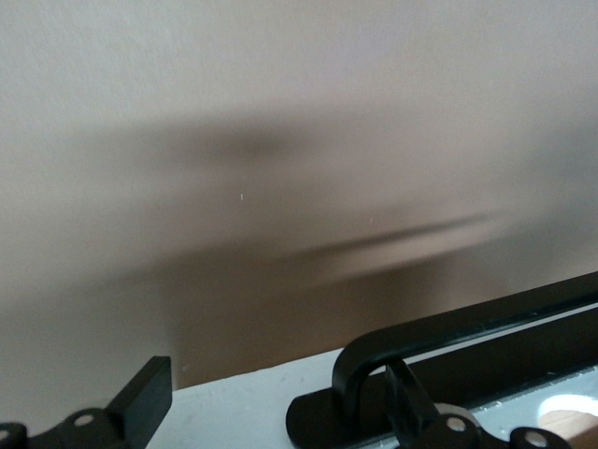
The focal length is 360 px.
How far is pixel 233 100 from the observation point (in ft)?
0.755

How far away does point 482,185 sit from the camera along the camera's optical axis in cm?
31.5

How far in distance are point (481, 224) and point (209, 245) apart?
0.241 meters

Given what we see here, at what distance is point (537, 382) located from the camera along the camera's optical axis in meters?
0.164

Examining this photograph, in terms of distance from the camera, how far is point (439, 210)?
1.016 feet

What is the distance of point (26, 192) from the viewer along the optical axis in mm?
214

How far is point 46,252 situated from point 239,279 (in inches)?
5.01

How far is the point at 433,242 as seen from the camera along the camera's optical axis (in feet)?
1.051

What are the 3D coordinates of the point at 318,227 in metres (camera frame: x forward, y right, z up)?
(0.281, 0.013, 0.001)

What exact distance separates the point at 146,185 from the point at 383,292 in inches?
8.40

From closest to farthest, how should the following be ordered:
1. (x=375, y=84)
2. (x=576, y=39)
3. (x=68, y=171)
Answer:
(x=68, y=171)
(x=375, y=84)
(x=576, y=39)

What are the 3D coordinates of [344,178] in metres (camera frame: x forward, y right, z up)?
(0.273, 0.032, 0.038)

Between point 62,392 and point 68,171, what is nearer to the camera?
point 68,171

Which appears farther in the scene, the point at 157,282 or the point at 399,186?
the point at 399,186

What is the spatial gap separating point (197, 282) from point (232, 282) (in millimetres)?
26

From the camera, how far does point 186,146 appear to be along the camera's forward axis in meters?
0.232

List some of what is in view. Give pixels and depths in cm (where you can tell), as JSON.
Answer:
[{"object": "handle", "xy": [448, 332], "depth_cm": 14.2}, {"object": "panel", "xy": [243, 402]}]

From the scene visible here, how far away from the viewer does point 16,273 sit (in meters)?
0.228
